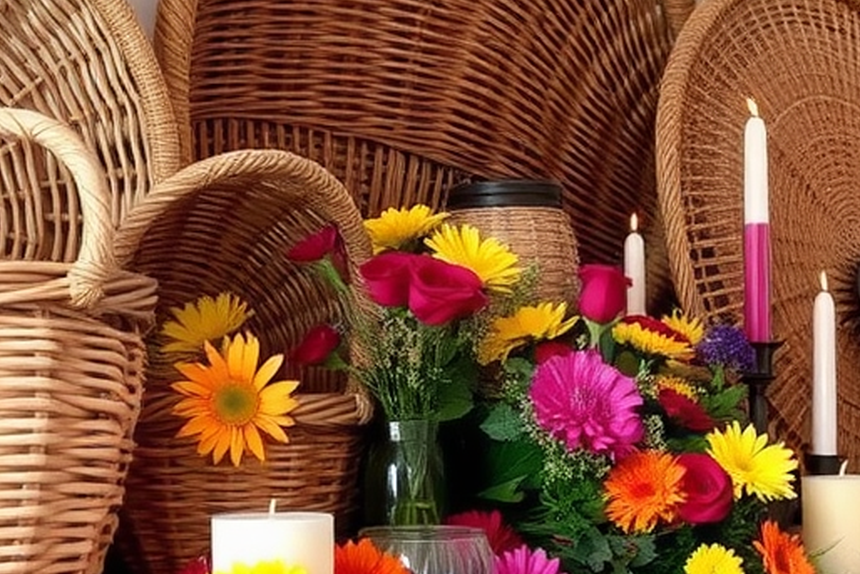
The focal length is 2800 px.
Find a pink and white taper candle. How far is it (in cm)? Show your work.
Location: (757, 230)
Opposite edges: (752, 101), (757, 342)
Span in the image = sqrt((757 - 752)**2 + (342 - 101)**2) = 241 px
True span ~ 18.3 cm
Depth = focal length * true span / span in the image = 2800 * 18.3 / 241 = 212.6 cm
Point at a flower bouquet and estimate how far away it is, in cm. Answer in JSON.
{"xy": [666, 486], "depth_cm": 187.4}
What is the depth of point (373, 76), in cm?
218.1
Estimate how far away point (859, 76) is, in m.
2.554
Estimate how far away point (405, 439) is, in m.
1.878
